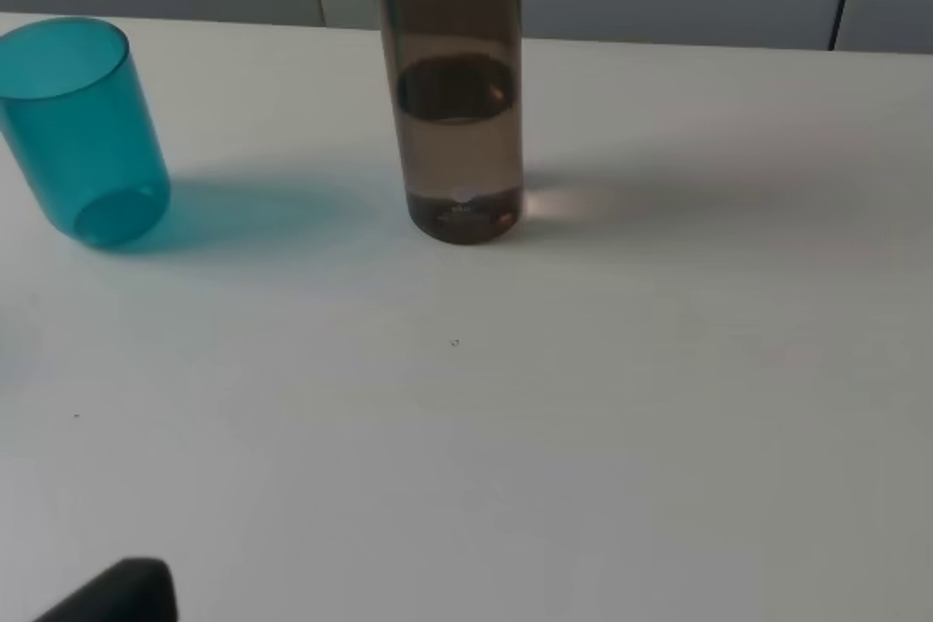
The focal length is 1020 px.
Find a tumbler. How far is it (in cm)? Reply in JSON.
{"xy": [84, 124], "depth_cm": 47.6}
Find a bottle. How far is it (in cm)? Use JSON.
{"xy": [446, 75], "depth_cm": 45.8}
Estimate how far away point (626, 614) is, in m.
0.391
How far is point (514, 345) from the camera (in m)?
0.486
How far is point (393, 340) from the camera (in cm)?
48.8
